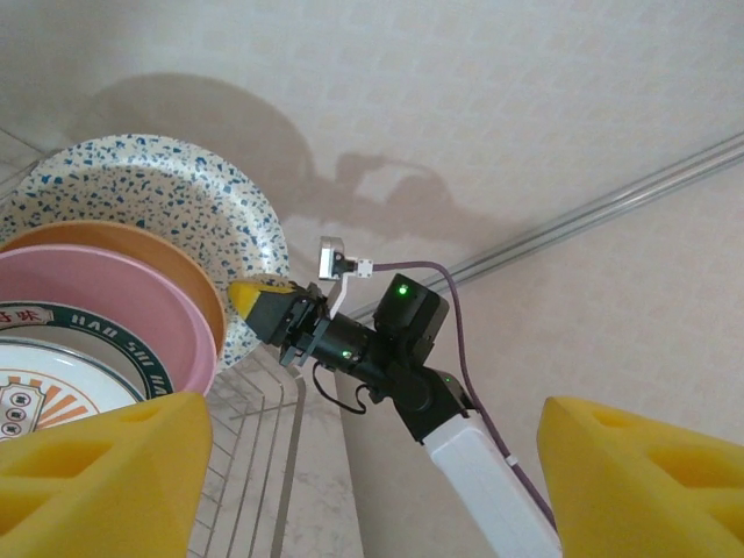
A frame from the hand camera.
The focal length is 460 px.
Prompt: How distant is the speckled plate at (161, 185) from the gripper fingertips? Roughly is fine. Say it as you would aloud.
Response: Thirty-nine centimetres

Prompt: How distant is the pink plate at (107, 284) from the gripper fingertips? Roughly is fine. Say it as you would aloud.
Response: Thirty-two centimetres

